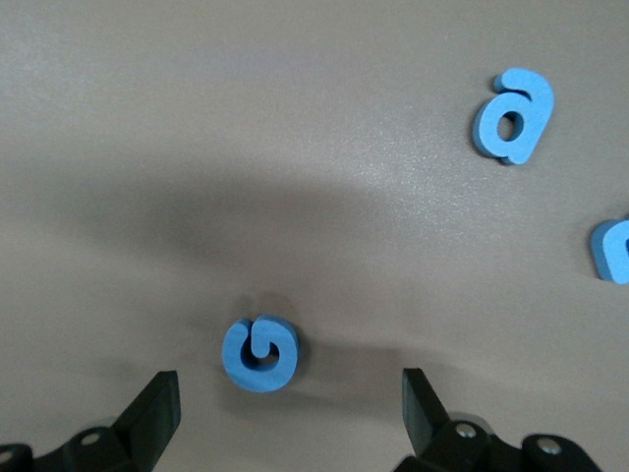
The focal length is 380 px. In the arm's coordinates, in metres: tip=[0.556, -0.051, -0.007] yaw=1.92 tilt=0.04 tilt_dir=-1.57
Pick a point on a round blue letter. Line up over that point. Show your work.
Round blue letter: at (259, 352)
Spot straight below the gripper: (291, 376)
Error right in the image: about -0.011 m
Error up in the image: about 0.014 m
Image right, in the arm's axes = (cos(yaw), sin(yaw)) = (cos(1.92), sin(1.92)) = (-0.342, 0.940)
Image up, in the arm's axes = (-sin(yaw), cos(yaw)) = (-0.940, -0.342)
Move = error right * image right + error up * image up = -0.011 * (-0.342, 0.940) + 0.014 * (-0.940, -0.342) = (-0.009, -0.015) m
Goal = tip + move = (0.556, -0.051) + (-0.009, -0.015) = (0.547, -0.066) m
Distance to move = sqrt((-0.009)^2 + (-0.015)^2) = 0.017 m
Lined up before moving (within 0.02 m)? 0.017 < 0.02, so yes
